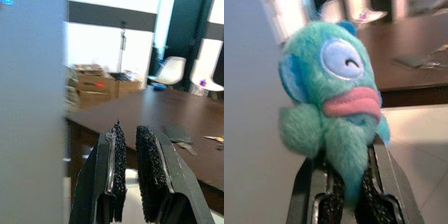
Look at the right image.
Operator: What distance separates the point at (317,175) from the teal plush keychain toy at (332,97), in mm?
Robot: 30 mm
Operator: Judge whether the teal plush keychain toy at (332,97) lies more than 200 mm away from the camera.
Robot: nope
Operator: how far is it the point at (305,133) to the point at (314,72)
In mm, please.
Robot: 25 mm
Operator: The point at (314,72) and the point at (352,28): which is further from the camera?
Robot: the point at (352,28)
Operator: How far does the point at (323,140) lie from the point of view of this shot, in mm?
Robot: 74 mm
